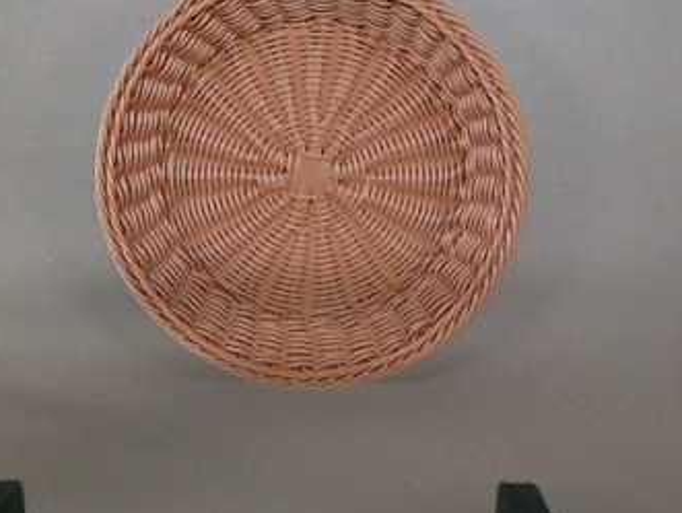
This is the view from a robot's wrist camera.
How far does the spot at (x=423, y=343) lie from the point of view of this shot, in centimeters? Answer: It's 56.7 centimeters away.
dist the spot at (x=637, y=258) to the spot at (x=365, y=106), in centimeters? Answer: About 23.9 centimeters apart.
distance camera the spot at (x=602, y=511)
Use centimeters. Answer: I'd estimate 65.2 centimeters.
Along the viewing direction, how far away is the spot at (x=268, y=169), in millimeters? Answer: Estimated at 586 millimeters.
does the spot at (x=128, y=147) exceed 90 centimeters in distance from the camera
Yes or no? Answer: No.
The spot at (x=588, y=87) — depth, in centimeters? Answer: About 58.8 centimeters from the camera.
